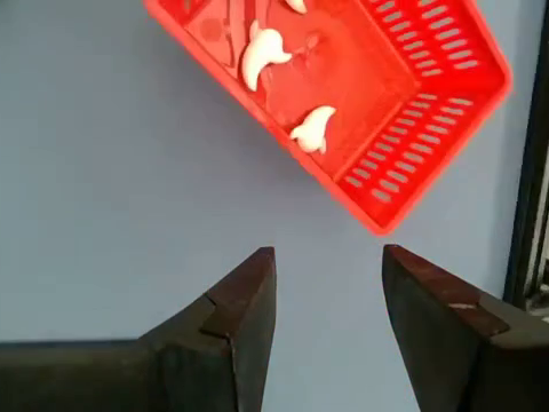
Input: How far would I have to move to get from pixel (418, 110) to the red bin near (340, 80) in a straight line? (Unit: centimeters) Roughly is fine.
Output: 5
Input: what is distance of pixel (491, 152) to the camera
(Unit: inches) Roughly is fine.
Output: 11
